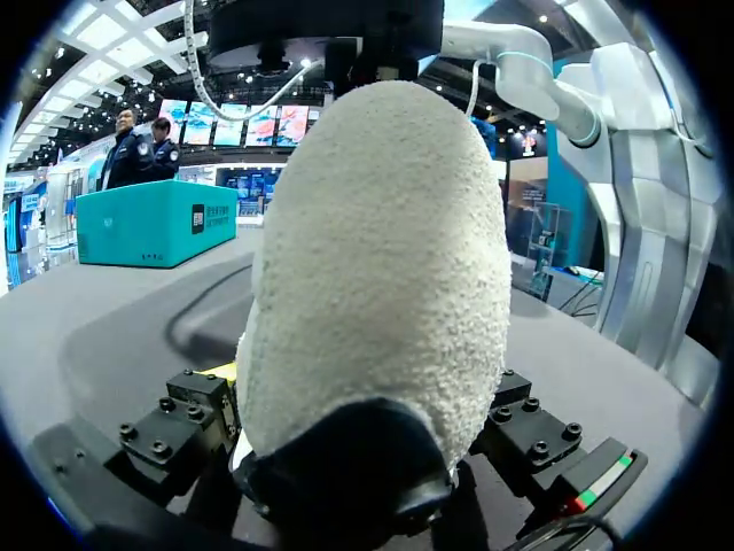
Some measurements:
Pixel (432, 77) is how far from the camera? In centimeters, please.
about 400.5 cm
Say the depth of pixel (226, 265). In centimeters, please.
about 35.4 cm
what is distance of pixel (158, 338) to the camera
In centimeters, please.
about 14.0 cm
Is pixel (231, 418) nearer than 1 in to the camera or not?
no
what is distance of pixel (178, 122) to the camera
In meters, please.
about 3.926 m
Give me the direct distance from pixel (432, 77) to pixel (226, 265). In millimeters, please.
about 6101 mm
